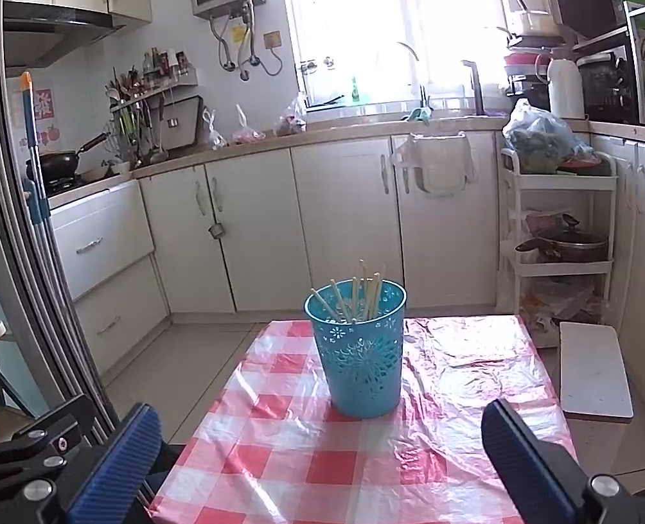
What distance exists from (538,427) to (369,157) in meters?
1.132

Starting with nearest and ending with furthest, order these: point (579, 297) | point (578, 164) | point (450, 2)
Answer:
point (578, 164) < point (579, 297) < point (450, 2)

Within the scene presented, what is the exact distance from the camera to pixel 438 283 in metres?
1.478

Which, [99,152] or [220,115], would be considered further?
[99,152]

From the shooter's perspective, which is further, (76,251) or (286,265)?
(286,265)

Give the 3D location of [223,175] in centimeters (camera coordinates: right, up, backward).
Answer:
(-39.1, 34.9, -152.1)

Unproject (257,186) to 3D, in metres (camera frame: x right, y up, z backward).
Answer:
(-0.253, 0.296, -1.510)

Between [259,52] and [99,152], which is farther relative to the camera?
[99,152]

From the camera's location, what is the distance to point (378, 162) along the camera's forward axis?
1.376 metres

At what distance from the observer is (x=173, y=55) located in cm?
181.8

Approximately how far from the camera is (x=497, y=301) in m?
1.300

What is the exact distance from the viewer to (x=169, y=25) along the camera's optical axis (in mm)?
1817

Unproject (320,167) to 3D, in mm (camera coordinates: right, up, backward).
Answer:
(-6, 348, -1434)

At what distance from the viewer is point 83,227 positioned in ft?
4.136

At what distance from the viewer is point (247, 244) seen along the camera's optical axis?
63.45 inches

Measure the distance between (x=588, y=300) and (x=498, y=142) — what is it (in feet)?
2.094

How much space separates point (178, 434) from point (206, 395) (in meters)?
0.206

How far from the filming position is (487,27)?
147.1 centimetres

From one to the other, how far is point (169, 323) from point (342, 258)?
94.8cm

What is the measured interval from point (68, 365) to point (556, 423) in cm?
72.8

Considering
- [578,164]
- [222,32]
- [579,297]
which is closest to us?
[578,164]

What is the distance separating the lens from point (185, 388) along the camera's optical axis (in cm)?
135.5

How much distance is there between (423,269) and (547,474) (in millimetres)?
1441
